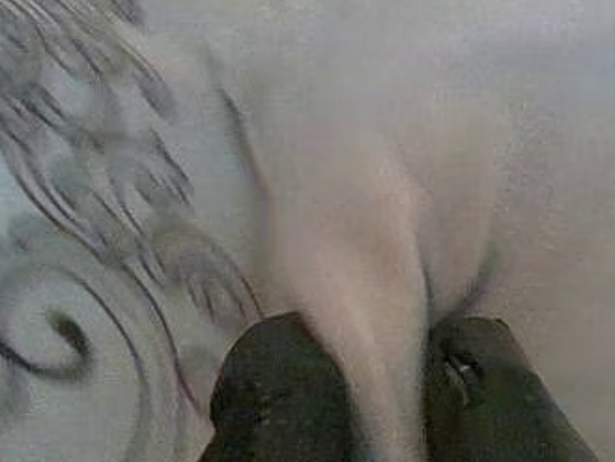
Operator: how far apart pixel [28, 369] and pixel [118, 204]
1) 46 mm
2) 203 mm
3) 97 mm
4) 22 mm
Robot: 1) 46 mm
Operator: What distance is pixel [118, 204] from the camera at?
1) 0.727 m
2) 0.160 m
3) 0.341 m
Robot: 2) 0.160 m
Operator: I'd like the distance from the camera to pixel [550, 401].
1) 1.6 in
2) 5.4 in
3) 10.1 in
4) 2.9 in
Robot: 4) 2.9 in
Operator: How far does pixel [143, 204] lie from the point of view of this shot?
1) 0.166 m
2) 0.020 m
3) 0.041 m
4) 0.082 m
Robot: 1) 0.166 m
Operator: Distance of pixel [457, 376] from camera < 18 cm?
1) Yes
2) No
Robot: 1) Yes
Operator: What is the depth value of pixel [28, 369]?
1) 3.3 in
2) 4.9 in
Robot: 2) 4.9 in
